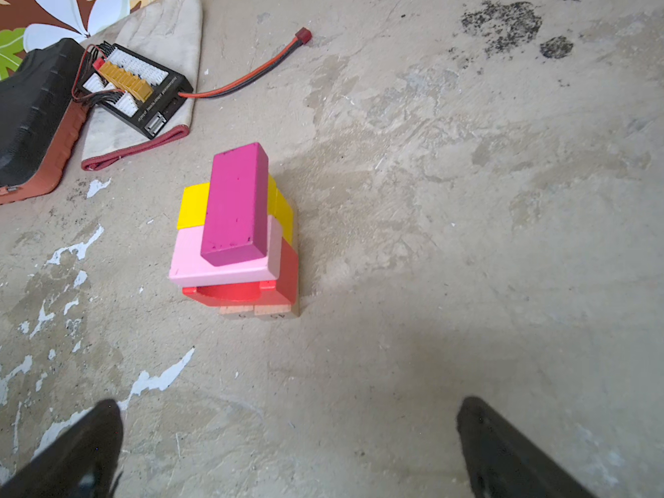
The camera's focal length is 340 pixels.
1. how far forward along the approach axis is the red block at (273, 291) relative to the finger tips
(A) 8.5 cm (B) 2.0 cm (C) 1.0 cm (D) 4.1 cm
A
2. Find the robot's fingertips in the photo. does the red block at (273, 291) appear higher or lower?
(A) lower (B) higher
B
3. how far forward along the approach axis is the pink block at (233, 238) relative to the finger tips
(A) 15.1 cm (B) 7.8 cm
B
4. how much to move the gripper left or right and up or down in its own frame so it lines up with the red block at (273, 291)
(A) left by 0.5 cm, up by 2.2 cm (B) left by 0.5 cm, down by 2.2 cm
B
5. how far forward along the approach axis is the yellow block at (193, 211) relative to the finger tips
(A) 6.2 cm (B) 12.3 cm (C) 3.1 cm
B
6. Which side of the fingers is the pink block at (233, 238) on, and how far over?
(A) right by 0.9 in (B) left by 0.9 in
B
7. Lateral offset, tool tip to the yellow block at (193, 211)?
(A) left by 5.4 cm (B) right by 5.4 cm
A
